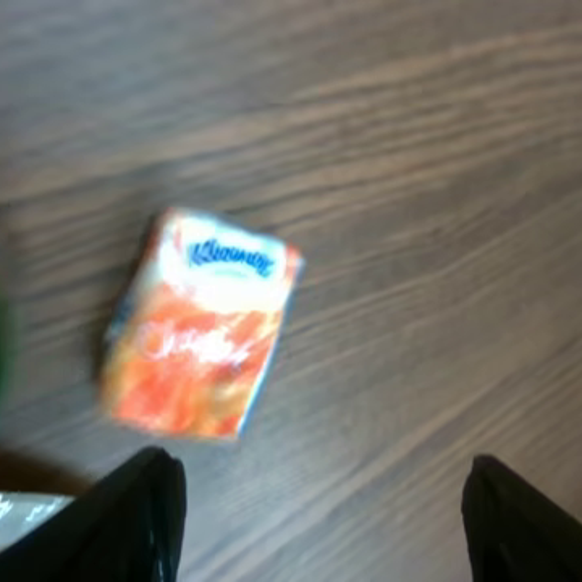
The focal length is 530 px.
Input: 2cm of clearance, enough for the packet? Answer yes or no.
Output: no
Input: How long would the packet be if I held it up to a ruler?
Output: approx. 7.4cm
